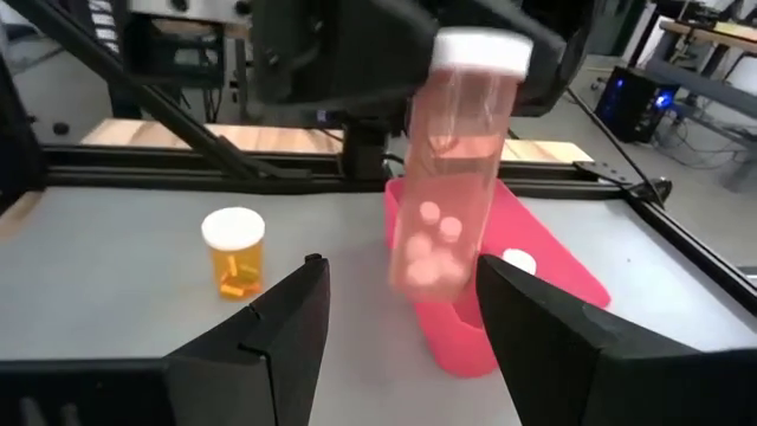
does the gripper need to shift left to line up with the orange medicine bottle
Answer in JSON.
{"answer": true}

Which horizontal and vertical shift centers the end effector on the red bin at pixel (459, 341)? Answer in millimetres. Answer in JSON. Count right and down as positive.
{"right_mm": 44, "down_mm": 112}

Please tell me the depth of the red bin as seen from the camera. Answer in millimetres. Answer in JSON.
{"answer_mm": 251}

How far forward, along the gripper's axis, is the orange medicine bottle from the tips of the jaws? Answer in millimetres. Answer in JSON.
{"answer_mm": 161}

